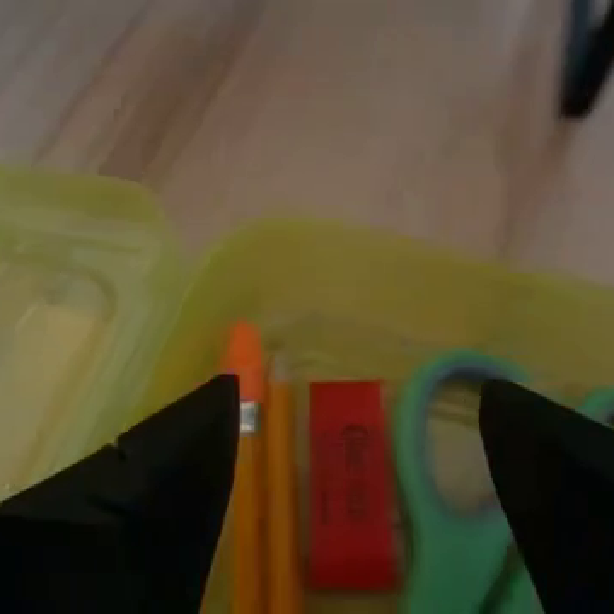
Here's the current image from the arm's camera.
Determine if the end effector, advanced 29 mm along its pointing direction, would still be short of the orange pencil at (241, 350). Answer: Yes.
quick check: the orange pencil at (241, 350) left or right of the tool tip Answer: Left.
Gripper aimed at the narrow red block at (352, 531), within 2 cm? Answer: No.
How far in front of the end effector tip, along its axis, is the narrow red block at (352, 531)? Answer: 0.7 cm.
